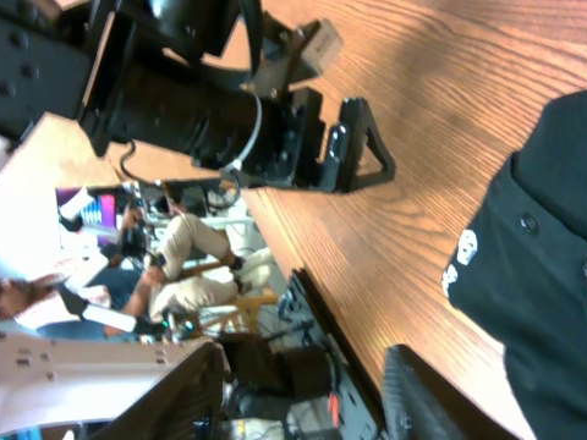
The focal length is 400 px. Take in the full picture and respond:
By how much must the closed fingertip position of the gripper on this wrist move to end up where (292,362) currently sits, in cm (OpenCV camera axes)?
(-0.3, 12.7, 35.4)

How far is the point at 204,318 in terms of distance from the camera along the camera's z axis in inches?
79.66

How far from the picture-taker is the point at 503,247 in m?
0.247

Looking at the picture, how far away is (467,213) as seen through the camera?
1.054ft

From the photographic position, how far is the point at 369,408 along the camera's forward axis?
41.5 cm

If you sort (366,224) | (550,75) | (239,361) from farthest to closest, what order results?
(366,224) > (239,361) > (550,75)

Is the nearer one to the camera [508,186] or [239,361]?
[508,186]

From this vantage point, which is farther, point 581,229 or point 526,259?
point 526,259

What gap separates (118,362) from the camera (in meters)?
0.338

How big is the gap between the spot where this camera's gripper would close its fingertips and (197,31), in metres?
0.187

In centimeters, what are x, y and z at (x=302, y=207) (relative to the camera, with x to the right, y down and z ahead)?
(1.4, -1.9, 58.3)

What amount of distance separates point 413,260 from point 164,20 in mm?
291

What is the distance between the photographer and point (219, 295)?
205.3 centimetres

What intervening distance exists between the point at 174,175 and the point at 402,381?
0.865 m

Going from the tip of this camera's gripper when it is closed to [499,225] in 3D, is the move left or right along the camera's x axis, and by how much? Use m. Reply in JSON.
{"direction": "right", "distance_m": 0.130}

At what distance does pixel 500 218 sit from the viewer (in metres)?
0.248

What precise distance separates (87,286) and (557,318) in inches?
76.88

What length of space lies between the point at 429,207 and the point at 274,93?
0.576 ft

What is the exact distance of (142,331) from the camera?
5.936 ft

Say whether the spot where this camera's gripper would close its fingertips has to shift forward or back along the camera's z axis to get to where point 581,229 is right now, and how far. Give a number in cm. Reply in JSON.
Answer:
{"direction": "forward", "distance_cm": 10.5}

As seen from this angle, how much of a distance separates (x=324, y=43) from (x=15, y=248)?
3049mm

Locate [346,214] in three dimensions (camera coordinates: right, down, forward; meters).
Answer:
(0.065, -0.007, 0.480)

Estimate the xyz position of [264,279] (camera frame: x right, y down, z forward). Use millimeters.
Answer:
(-161, 336, 2257)

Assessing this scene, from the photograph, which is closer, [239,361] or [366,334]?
[239,361]

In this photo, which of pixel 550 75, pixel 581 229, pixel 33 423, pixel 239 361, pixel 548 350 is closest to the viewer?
pixel 581 229

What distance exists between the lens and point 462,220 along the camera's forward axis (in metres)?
0.326

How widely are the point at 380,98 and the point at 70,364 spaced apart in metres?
0.377
